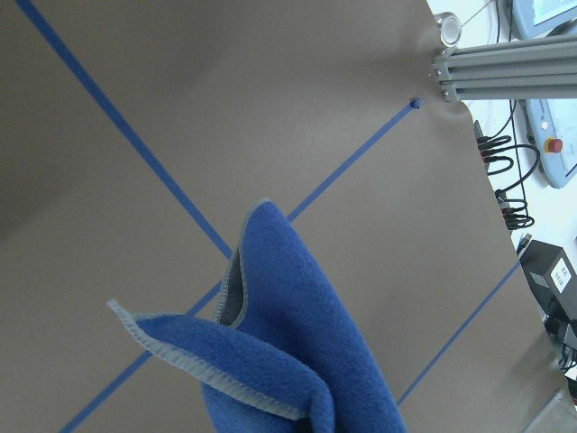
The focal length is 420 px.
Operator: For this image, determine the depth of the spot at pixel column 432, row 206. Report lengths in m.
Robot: 0.640m
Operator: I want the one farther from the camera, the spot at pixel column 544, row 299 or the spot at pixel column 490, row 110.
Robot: the spot at pixel column 544, row 299
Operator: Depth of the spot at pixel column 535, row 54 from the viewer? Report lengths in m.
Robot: 0.450m
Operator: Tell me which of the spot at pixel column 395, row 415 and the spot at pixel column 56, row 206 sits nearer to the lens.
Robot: the spot at pixel column 395, row 415
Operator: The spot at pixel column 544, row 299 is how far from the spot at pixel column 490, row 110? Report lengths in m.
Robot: 0.491m
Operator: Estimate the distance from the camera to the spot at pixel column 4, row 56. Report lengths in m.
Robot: 0.353m
